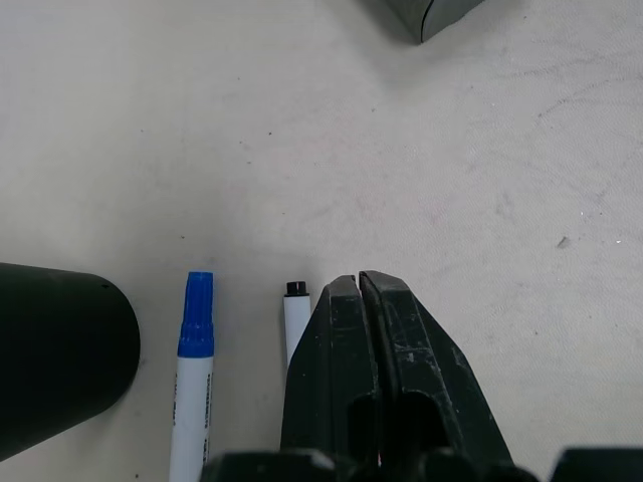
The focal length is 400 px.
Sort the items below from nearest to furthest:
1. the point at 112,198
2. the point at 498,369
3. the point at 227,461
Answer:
1. the point at 227,461
2. the point at 498,369
3. the point at 112,198

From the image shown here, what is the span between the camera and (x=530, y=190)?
0.442 ft

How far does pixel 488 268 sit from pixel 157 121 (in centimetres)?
14.1

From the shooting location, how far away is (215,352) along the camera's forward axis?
147 millimetres

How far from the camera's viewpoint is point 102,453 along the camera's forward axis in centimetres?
15.1

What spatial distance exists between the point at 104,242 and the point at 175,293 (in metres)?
0.04

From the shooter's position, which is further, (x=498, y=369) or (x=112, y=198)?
(x=112, y=198)

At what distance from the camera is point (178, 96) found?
0.16 meters

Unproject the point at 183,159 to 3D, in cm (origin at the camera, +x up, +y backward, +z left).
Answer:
(3.3, -15.8, 5.6)

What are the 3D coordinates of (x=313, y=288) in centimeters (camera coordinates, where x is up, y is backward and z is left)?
(-1.7, -14.1, 0.3)

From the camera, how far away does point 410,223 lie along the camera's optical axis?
5.52 inches

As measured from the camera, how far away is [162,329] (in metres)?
0.15

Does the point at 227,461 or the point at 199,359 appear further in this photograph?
the point at 199,359

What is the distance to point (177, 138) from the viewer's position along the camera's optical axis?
0.16 metres

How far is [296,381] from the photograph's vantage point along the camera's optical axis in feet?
0.21

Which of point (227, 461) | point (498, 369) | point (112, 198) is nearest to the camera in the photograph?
point (227, 461)

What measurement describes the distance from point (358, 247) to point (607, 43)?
4.36 inches

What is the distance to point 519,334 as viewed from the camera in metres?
0.13

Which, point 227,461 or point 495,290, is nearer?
point 227,461

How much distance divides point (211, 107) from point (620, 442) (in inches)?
7.22

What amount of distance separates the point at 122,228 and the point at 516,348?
0.506 ft

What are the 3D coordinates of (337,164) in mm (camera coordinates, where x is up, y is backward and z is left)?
(29, -147, -6)

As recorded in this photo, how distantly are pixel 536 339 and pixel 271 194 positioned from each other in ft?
0.34
